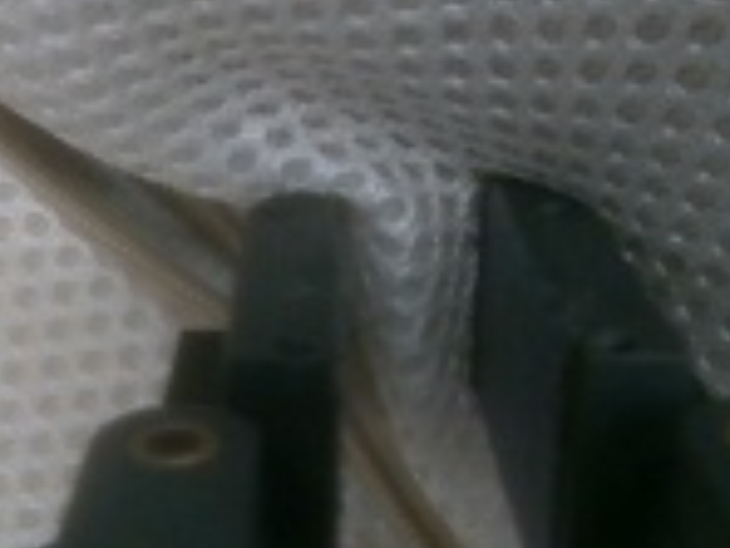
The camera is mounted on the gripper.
I'm trying to tell which is farther from the camera, the point at x=584, y=407 or the point at x=392, y=481.
I'd go with the point at x=392, y=481.
Tell me if the point at x=609, y=180 is beyond 4 centimetres from the camera. (Y/N)
Y
Report the depth value at the point at x=328, y=318.
Roughly 8.0 centimetres from the viewpoint.
Farther one, the point at x=623, y=491 or the point at x=214, y=269?
The point at x=214, y=269 sits farther back.
How far into the scene is the point at x=130, y=471, counting from the camera?
Depth: 6.5 centimetres.
